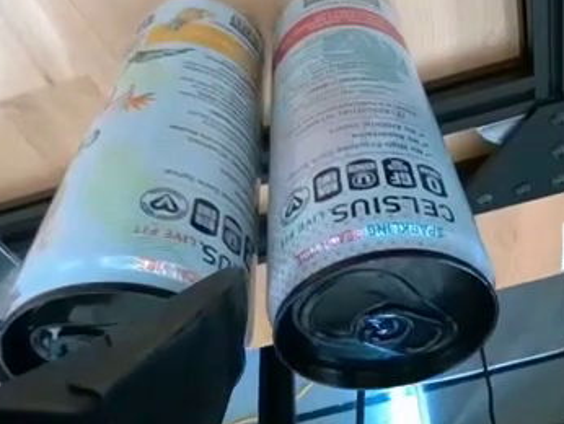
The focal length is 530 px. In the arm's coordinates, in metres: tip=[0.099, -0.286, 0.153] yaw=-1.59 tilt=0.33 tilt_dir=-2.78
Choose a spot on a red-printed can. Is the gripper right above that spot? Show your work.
Red-printed can: at (365, 196)
Where the gripper would land: (404, 279)
Error right in the picture ≈ -0.006 m
Error up in the picture ≈ 0.010 m
Picture right, in the arm's axes = (cos(yaw), sin(yaw)) = (cos(-1.59), sin(-1.59)) = (-0.019, -1.000)
Picture up, in the arm's axes = (-sin(yaw), cos(yaw)) = (1.000, -0.019)
Move = error right × picture right + error up × picture up = -0.006 × (-0.019, -1.000) + 0.010 × (1.000, -0.019) = (0.010, 0.006) m
Goal = tip + move = (0.099, -0.286) + (0.010, 0.006) = (0.109, -0.280) m
Length of the move = √(0.010² + 0.006²) = 0.012 m
Lined up (within 0.02 m)? 0.012 < 0.02, so yes
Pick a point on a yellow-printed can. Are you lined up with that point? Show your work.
Yellow-printed can: at (154, 196)
Where the gripper would land: (404, 279)
Error right in the picture ≈ -0.056 m
Error up in the picture ≈ 0.002 m
Picture right, in the arm's axes = (cos(yaw), sin(yaw)) = (cos(-1.59), sin(-1.59)) = (-0.019, -1.000)
Picture up, in the arm's axes = (-sin(yaw), cos(yaw)) = (1.000, -0.019)
Move = error right × picture right + error up × picture up = -0.056 × (-0.019, -1.000) + 0.002 × (1.000, -0.019) = (0.003, 0.056) m
Goal = tip + move = (0.099, -0.286) + (0.003, 0.056) = (0.102, -0.230) m
Length of the move = √(0.003² + 0.056²) = 0.056 m
Lined up (within 0.02 m)? 0.056 ≥ 0.02, so no
